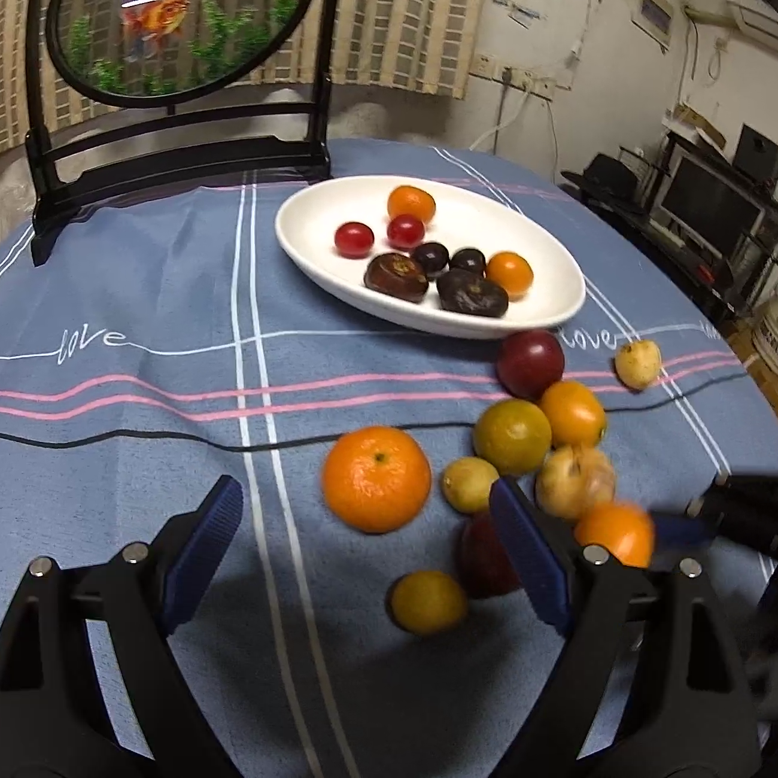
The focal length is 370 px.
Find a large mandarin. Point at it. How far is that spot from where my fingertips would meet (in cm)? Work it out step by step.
Where the fingertips would meet: at (363, 476), depth ~ 13.1 cm
Large mandarin: at (377, 479), depth ~ 13.3 cm
Ahead = object depth - fingertip depth = 13.3 - 13.1 = 0.2 cm
Right of the fingertips ~ 0.5 cm
Down from the fingertips ~ 0.2 cm
Distance = sqrt(ahead**2 + right**2 + down**2) = sqrt(0.2**2 + 0.5**2 + 0.2**2) = 0.6 cm
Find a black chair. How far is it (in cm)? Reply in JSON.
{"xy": [173, 156], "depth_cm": 32.1}
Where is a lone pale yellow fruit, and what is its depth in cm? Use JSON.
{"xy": [638, 364], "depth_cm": 21.0}
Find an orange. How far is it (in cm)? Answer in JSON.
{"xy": [616, 530], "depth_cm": 11.1}
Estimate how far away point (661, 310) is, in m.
0.292
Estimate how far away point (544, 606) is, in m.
0.067
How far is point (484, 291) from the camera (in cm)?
22.2
